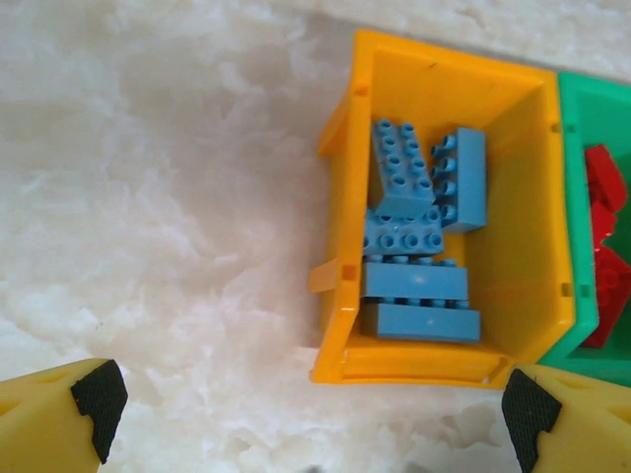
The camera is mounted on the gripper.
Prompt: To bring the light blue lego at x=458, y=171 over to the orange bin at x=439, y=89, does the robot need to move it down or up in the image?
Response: Up.

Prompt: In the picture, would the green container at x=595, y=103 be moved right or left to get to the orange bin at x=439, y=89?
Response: Left.

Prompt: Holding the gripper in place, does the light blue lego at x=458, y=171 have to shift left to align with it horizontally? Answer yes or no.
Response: Yes.

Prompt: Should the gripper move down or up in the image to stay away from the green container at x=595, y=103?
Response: Down.

